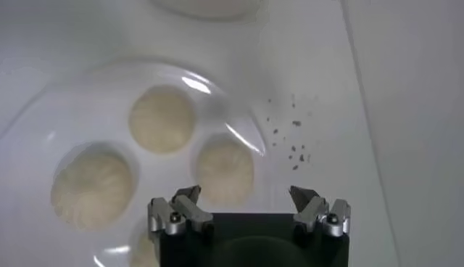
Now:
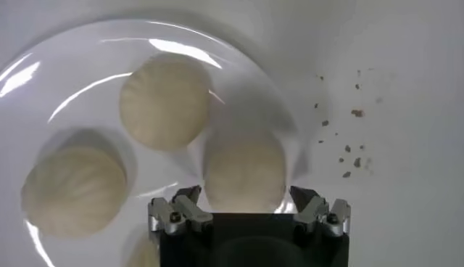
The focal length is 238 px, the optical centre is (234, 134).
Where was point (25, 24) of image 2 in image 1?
[53, 67]
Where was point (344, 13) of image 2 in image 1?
[279, 58]
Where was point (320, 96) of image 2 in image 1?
[270, 112]
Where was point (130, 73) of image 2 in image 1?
[135, 100]
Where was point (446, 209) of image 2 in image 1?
[365, 187]
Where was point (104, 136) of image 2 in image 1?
[114, 147]
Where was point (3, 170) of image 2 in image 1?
[31, 178]
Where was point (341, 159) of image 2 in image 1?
[290, 157]
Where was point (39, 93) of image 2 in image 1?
[65, 115]
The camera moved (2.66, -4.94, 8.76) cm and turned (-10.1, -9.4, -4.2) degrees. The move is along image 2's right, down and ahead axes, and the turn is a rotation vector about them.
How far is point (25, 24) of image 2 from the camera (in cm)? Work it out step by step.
Match in image 1: (53, 67)
Lens distortion: small
Corrected for the turn = (53, 67) rotated by (10.1, 9.4, 4.2) degrees = (105, 17)
Disparity in x = 105 − 25 = 80 px
Pixels from centre = 105 − 234 = -129 px
Depth = (focal length × move right − pixels from centre × move ahead) ÷ disparity = (238 × 2.66 − (-129) × 8.76) ÷ 80 = (633.08 − (-1130.04)) ÷ 80 = 1763.12 ÷ 80 = 22.0 cm
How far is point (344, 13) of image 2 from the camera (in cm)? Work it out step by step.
Match in image 1: (279, 58)
Lens distortion: small
Corrected for the turn = (279, 58) rotated by (10.1, 9.4, 4.2) degrees = (335, 9)
Disparity in x = 335 − 344 = -9 px, too small to triangulate
Depth by eye ≈ 26.1 cm
